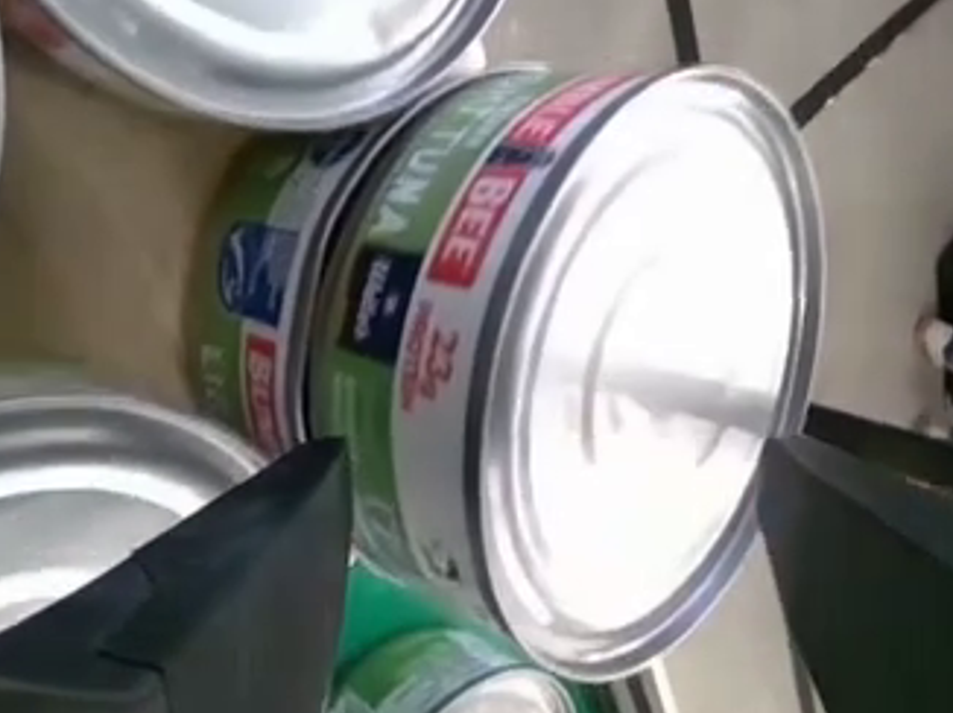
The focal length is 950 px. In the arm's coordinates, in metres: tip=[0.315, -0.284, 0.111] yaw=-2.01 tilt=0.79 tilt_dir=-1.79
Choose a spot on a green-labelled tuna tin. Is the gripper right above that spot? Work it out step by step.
Green-labelled tuna tin: pixel (548, 369)
Going straight down, the gripper lands at: (539, 462)
Error right in the picture ≈ 0.000 m
Error up in the picture ≈ 0.011 m
Picture right, in the arm's axes = (cos(yaw), sin(yaw)) = (cos(-2.01), sin(-2.01)) = (-0.425, -0.905)
Picture up, in the arm's axes = (-sin(yaw), cos(yaw)) = (0.905, -0.425)
Move = error right × picture right + error up × picture up = 0.000 × (-0.425, -0.905) + 0.011 × (0.905, -0.425) = (0.010, -0.005) m
Goal = tip + move = (0.315, -0.284) + (0.010, -0.005) = (0.325, -0.289) m
Distance to move = √(0.010² + (-0.005)²) = 0.011 m
Lined up (within 0.02 m)? 0.011 < 0.02, so yes
